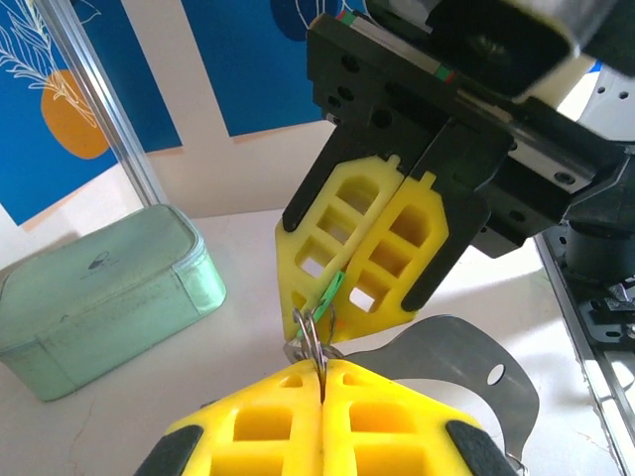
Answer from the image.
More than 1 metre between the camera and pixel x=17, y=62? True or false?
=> false
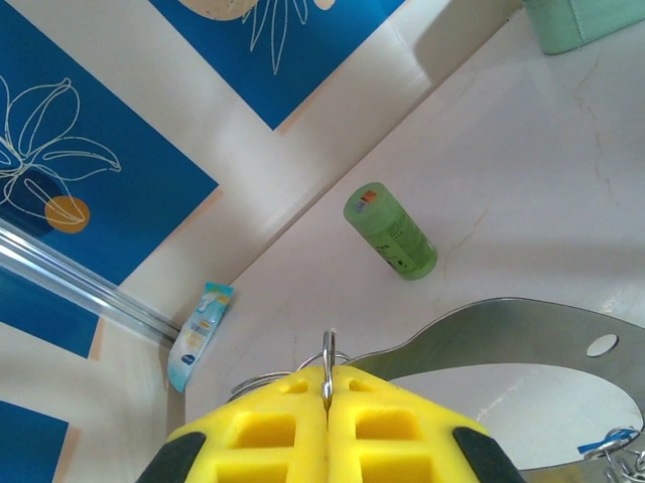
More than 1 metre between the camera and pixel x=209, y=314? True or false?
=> false
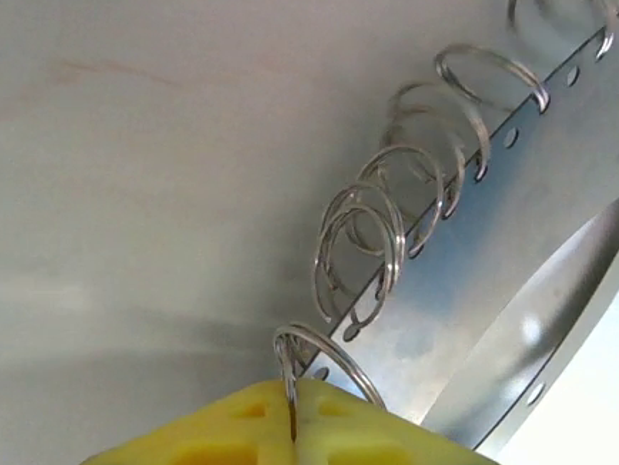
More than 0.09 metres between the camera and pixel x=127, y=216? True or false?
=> true
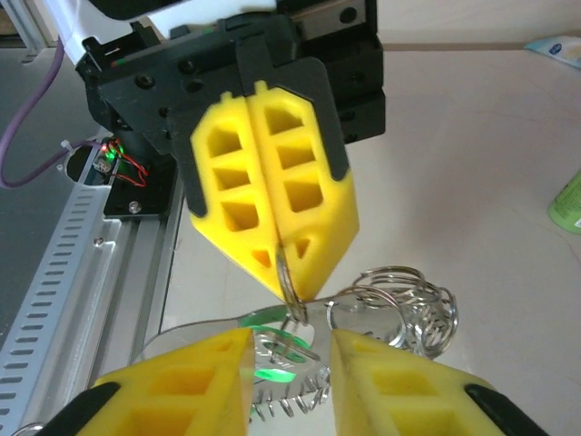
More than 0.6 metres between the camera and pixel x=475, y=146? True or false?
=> false
